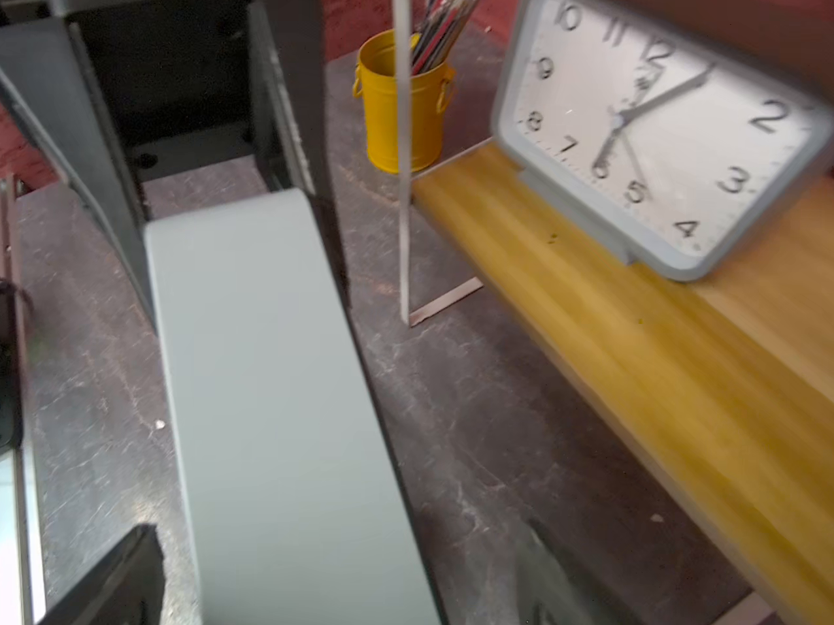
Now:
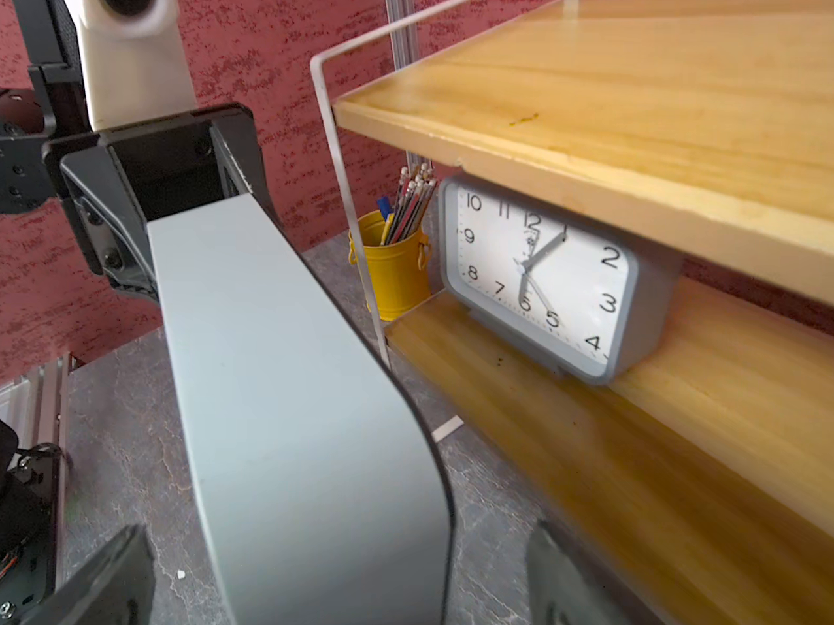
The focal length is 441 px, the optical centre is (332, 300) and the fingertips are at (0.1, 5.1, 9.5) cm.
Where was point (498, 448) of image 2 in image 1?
[543, 340]
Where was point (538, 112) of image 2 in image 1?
out of view
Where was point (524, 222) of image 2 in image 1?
[642, 53]
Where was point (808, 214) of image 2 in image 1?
out of view
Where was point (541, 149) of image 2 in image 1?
out of view
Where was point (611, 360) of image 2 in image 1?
[713, 254]
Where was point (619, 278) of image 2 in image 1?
[772, 147]
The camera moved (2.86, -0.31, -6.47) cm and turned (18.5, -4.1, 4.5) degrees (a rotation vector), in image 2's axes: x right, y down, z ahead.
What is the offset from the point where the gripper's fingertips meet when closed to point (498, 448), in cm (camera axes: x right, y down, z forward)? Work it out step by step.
Same point in image 1: (543, 340)
Lens distortion: small
Without the rotation = (543, 340) rotated by (-18.5, 4.1, -4.5) degrees = (612, 477)
Parallax in x = 612 - 498 = 114 px
Pixels from centre = 612 - 332 = 280 px
Depth = (focal length * move right - pixels from centre * move ahead) / parallax = (441 * 2.86 - 280 * (-6.47)) / 114 = (1261.26 - (-1811.6)) / 114 = 3072.86 / 114 = 27.0 cm
Right of the camera ~ 10.1 cm
Down from the camera ~ 8.4 cm
From the fingertips = (right, down, depth) - fingertips = (10.1, 8.4, 27.0) - (0.1, 5.1, 9.5) = (10.0, 3.3, 17.5) cm
Between the fingers? no
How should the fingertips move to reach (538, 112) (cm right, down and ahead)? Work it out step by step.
Same point in image 1: out of view, so can't triangulate
Depth ~ 17.6 cm
Right of the camera ~ 8.2 cm
Down from the camera ~ -7.0 cm
From the fingertips = (right, down, depth) - fingertips = (8.2, -7.0, 17.6) - (0.1, 5.1, 9.5) = (8.1, -12.1, 8.1) cm
Between the fingers? no
